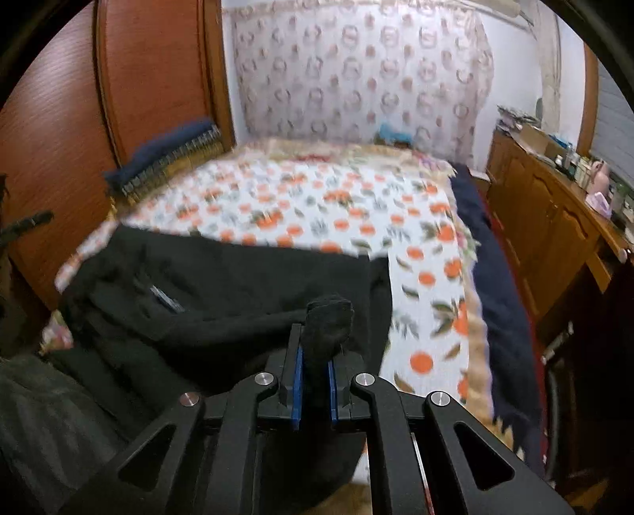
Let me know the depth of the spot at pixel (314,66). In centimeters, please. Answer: Approx. 165.0 centimeters
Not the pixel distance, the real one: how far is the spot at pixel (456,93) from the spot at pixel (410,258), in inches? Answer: Approx. 85.9 inches
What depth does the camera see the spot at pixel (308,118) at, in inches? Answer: Approx. 80.1 inches
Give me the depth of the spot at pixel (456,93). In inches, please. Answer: Approx. 56.8 inches
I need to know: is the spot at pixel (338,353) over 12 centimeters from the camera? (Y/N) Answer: N
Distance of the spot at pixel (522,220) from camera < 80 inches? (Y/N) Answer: Y
